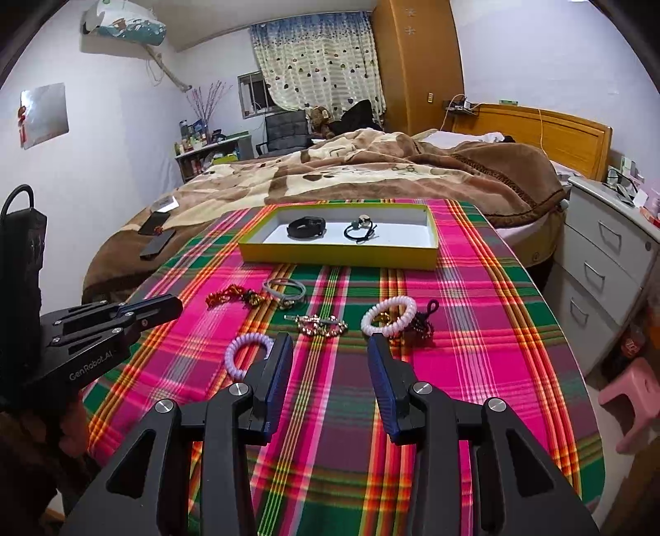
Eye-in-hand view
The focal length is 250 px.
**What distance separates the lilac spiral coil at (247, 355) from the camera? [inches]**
9.0 in

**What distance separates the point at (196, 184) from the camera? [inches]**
43.1 in

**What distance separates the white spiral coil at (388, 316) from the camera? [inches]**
9.5 in

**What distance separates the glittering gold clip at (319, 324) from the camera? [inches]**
9.9 in

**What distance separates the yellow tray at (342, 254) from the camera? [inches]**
12.7 in

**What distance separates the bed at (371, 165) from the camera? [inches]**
41.4 in

